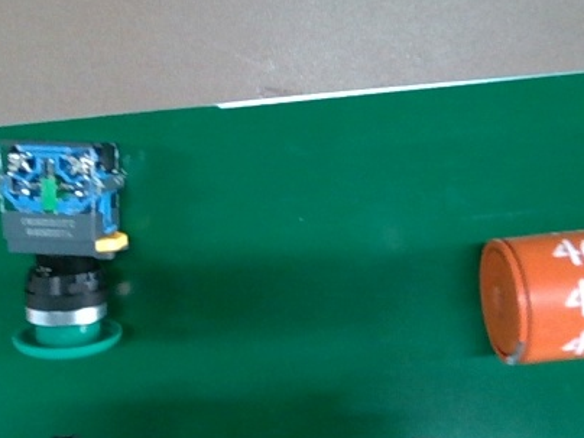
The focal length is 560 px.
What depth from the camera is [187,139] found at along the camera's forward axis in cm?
21.5

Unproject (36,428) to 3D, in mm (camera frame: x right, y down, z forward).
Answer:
(-107, 88, 228)

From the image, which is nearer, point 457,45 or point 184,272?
point 184,272

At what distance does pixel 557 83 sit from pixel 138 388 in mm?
201

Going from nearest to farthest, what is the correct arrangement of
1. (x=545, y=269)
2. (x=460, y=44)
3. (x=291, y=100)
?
1. (x=545, y=269)
2. (x=291, y=100)
3. (x=460, y=44)

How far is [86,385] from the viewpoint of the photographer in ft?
0.740

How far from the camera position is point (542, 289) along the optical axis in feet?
0.579

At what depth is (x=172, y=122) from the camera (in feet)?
0.703

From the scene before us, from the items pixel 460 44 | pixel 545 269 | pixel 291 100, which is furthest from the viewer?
pixel 460 44

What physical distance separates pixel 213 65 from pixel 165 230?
104mm

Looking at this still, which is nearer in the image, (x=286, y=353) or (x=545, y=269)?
(x=545, y=269)

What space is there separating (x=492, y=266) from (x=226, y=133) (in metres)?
0.109

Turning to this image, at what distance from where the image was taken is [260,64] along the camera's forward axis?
28.2 cm

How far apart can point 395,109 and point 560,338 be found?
9.9 cm

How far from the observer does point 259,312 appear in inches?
8.69

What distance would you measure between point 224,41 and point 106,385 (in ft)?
0.562

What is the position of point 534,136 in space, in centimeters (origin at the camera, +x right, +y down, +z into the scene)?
(9.1, -3.1, 21.1)

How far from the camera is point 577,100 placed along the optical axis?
209mm

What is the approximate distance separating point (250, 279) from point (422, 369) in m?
0.078

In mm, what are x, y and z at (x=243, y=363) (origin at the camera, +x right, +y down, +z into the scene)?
(-20, 58, 223)

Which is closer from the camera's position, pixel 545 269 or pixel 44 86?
pixel 545 269

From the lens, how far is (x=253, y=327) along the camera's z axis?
221mm

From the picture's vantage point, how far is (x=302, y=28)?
28.0 cm
